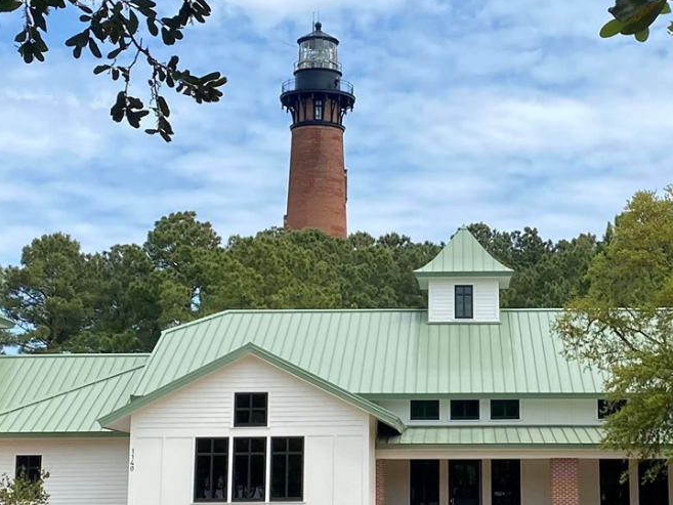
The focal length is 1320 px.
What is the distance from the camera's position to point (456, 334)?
4005cm

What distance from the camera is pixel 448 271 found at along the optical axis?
40553 millimetres

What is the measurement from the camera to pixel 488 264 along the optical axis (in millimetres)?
40677

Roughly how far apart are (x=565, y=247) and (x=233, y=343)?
122 feet

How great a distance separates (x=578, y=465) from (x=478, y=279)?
7284 mm

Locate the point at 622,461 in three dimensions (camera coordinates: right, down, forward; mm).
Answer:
(8134, 5947, 36864)

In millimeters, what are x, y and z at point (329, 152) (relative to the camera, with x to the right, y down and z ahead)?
(-336, -5839, 76774)

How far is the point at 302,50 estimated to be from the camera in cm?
7754

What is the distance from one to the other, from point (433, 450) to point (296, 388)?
4097 millimetres

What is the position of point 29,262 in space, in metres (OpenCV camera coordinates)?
(-15.96, 0.52, 70.86)

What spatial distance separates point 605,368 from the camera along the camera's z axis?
35.2 m

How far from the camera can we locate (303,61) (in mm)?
76539

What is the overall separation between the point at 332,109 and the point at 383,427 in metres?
42.7

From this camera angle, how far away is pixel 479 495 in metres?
36.9

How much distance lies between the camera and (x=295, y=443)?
112 ft

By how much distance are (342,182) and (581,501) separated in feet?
143

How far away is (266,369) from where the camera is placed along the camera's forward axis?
113 feet

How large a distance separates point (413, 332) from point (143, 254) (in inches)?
1206
